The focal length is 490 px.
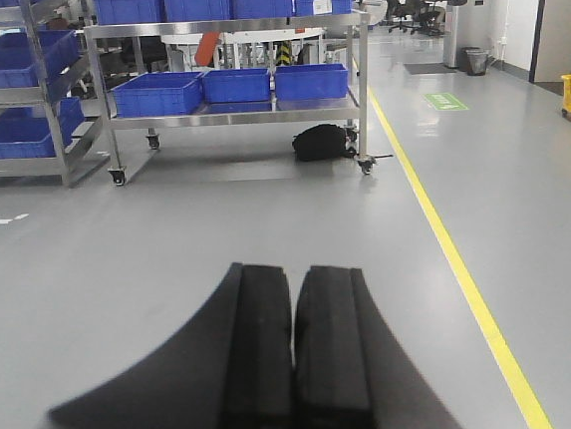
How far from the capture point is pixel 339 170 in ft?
9.360

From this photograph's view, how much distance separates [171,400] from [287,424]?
0.73 inches

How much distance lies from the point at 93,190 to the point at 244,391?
2.924m

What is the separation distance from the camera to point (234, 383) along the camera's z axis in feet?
0.255

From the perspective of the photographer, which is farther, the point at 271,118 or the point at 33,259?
the point at 271,118

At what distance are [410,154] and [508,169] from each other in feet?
1.887

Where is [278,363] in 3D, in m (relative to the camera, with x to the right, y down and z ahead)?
(-0.001, 0.025, 0.085)

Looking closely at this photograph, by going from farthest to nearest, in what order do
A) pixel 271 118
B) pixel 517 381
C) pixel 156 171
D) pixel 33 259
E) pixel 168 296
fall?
pixel 156 171 > pixel 271 118 > pixel 33 259 > pixel 168 296 > pixel 517 381

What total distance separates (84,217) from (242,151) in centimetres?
120.4

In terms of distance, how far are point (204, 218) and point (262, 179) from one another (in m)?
0.569

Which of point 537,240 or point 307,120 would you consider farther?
point 307,120

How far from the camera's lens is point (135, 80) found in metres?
3.033

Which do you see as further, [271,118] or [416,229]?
[271,118]

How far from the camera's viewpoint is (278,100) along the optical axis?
297.9cm

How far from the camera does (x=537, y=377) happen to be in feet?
4.361

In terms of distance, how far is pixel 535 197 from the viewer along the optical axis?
2384mm

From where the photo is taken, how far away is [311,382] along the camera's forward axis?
79 millimetres

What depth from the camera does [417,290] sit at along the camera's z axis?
1.714 meters

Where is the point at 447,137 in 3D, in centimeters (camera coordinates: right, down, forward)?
(110.6, -52.6, 333.9)

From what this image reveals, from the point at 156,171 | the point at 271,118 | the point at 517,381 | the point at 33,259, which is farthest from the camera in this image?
the point at 156,171

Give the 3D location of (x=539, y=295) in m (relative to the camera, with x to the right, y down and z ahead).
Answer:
(0.843, 0.268, 1.662)

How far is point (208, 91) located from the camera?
2.984 meters

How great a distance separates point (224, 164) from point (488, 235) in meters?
1.634
